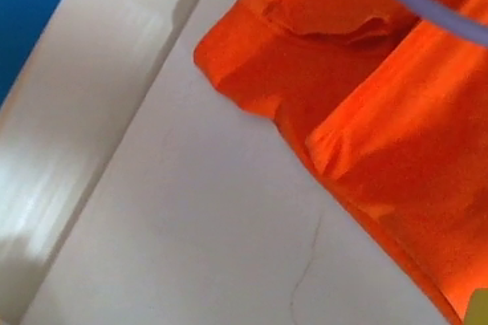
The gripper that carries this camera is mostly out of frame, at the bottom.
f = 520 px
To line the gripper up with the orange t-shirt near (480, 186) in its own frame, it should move 15.6cm to the right and 10.0cm down.
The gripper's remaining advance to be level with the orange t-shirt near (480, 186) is 20.2cm.
